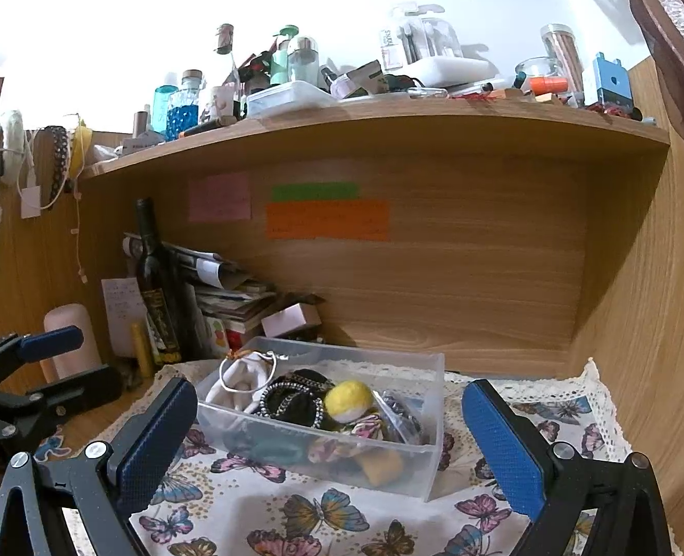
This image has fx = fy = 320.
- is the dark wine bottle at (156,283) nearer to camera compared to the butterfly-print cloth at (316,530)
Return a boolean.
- False
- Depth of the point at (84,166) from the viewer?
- 350 mm.
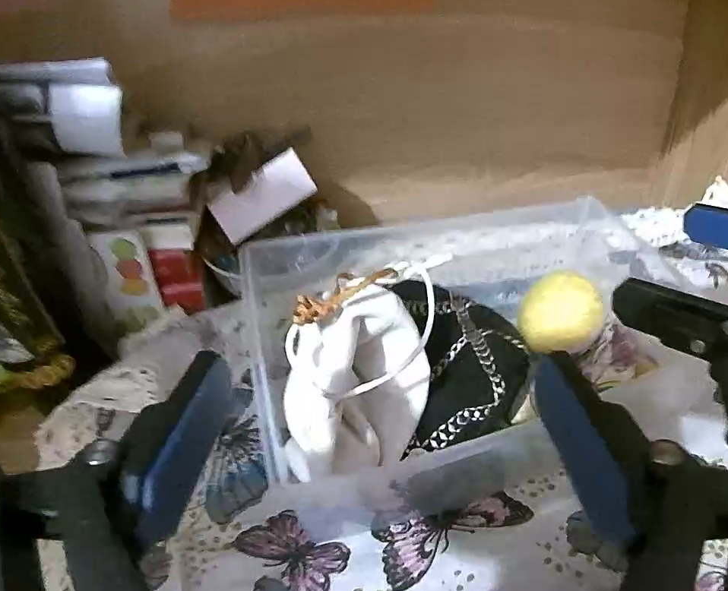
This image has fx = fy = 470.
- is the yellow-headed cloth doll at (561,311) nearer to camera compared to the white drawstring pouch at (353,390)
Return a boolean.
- False
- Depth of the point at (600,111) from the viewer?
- 418 mm.
